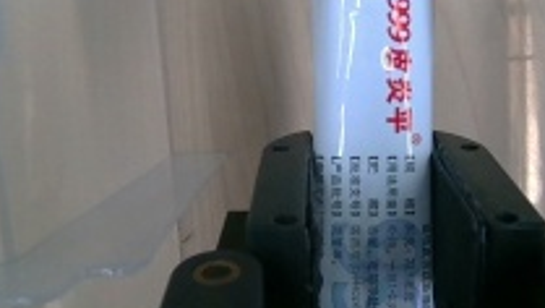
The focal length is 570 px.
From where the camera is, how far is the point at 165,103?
0.16 metres

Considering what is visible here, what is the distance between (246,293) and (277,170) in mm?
29

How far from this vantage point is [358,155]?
9.5 cm

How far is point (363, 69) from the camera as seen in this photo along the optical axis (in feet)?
0.31

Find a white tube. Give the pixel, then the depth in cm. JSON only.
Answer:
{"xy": [371, 126], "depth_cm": 9.5}

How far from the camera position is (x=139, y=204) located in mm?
168

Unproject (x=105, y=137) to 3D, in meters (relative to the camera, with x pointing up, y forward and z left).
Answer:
(0.005, 0.165, 0.047)

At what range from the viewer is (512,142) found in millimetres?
159

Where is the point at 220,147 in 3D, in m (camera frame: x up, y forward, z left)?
(0.002, 0.164, 0.014)

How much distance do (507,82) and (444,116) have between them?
0.02 metres

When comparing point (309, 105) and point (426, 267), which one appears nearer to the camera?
point (426, 267)

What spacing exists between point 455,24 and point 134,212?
4.18 inches

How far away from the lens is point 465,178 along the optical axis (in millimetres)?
85

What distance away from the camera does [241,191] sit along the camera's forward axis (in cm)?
16.6

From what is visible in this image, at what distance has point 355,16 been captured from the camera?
0.309 ft

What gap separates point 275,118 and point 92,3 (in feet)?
0.19

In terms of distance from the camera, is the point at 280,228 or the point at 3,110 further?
the point at 3,110
